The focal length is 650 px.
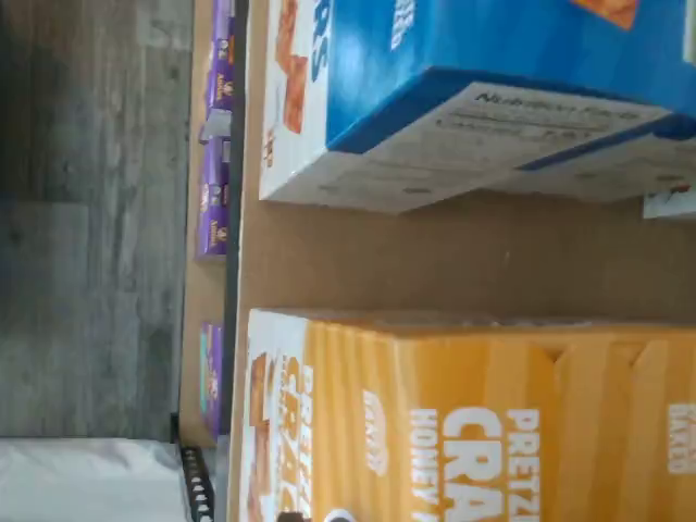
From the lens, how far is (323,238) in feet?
1.089

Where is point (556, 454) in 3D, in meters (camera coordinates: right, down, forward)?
(0.035, 0.032, 0.117)

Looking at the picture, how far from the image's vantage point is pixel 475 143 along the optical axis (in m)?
0.176

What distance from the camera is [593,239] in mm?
380

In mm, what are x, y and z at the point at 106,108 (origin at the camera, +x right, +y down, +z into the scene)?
(-378, -248, 994)

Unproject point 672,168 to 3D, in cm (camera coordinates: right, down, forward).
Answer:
(12.0, -4.0, 25.1)

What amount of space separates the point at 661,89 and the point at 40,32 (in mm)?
1040

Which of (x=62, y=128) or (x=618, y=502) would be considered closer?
(x=618, y=502)

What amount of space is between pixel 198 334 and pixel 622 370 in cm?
88.7

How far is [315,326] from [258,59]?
0.631ft

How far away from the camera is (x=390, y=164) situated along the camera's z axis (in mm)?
212

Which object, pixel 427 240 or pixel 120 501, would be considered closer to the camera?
pixel 427 240

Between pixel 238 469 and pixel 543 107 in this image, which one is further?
pixel 238 469

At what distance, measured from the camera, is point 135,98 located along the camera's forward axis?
1006 millimetres

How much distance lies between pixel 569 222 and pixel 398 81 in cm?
26.3

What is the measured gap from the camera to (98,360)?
983 millimetres

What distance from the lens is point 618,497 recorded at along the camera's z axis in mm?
121

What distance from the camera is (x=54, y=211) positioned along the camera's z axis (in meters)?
0.969

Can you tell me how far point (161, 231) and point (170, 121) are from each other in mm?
171

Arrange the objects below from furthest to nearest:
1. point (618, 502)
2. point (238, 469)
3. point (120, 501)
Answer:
point (120, 501) > point (238, 469) > point (618, 502)

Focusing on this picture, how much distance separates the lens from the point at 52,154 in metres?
0.971

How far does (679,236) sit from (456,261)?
0.148 m

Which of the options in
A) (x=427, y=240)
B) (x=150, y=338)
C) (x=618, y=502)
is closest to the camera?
(x=618, y=502)
